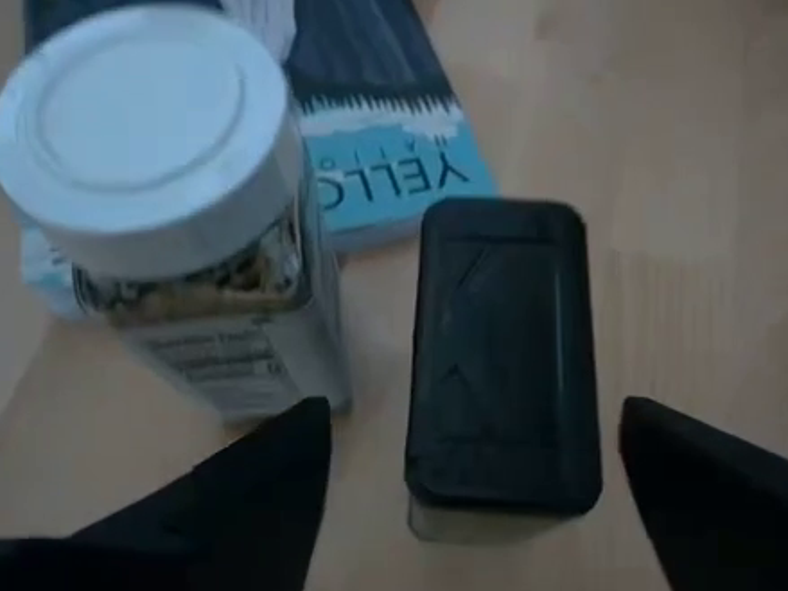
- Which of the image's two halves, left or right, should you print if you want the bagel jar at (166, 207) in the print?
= left
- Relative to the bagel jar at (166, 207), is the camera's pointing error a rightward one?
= yes
